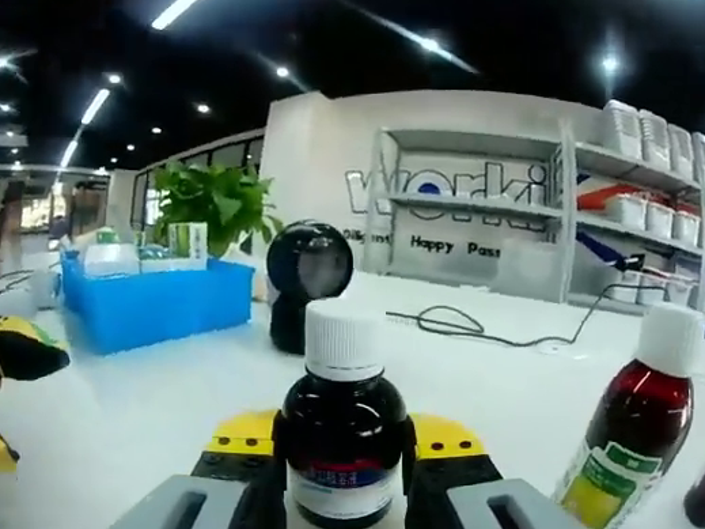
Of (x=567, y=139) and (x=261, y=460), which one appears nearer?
(x=261, y=460)

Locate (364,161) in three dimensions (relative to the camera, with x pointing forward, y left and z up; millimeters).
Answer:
(2820, -124, 1062)

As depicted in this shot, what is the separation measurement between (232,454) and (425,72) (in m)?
3.323

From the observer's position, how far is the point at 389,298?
63.9 centimetres

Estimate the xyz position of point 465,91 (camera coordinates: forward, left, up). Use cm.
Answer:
(239.2, -114.0, 177.9)

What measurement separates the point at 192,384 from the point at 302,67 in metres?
3.429

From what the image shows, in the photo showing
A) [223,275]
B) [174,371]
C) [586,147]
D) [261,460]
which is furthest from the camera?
[586,147]

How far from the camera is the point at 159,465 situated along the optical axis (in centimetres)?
9.7

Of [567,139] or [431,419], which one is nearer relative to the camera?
[431,419]

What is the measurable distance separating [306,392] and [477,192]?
2.674 meters

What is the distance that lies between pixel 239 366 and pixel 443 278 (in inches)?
95.09

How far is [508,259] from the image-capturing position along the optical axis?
1.605 metres

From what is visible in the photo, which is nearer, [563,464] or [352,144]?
[563,464]

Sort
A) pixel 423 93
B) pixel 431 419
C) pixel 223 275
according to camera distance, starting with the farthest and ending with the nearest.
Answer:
pixel 423 93, pixel 223 275, pixel 431 419

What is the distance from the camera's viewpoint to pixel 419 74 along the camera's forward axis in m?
2.532

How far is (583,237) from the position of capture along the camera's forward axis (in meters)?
1.893

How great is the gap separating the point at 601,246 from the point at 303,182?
115.35 inches

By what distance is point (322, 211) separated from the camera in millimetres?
2997

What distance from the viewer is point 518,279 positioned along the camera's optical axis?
1588mm

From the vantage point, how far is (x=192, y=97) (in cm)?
310.9

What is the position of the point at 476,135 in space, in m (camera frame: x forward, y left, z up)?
(1.964, -0.972, 1.033)

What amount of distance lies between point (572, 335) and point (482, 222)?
84.20 inches

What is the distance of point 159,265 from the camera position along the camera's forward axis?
0.299 meters
